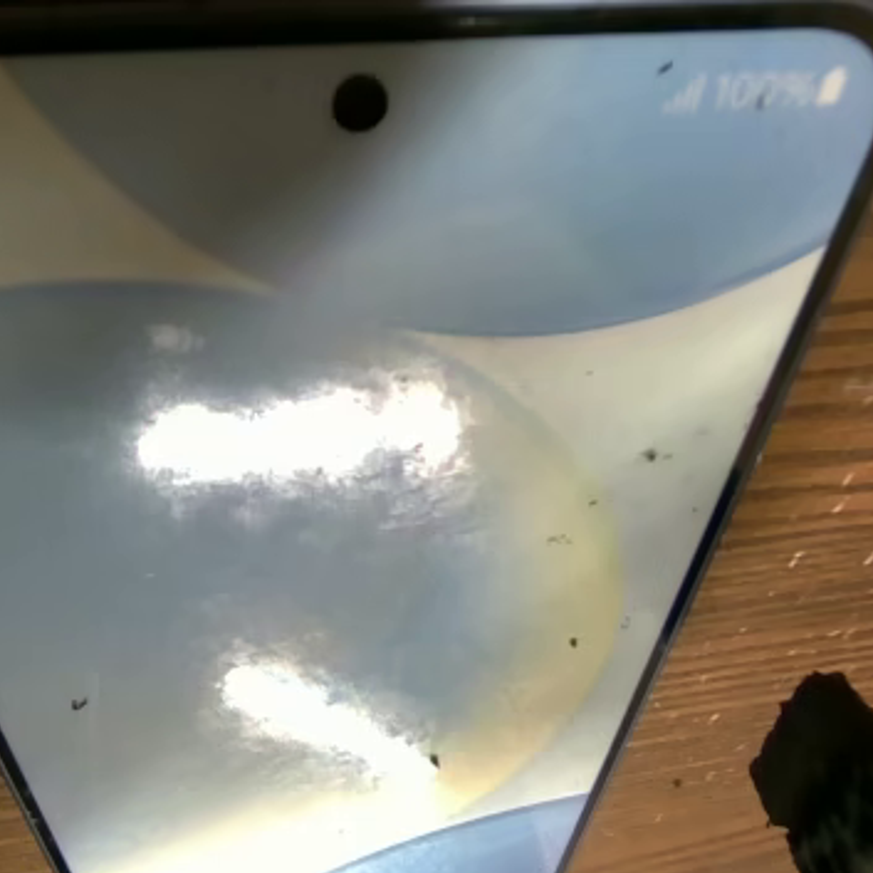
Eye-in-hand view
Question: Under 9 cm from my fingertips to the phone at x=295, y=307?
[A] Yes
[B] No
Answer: [A]

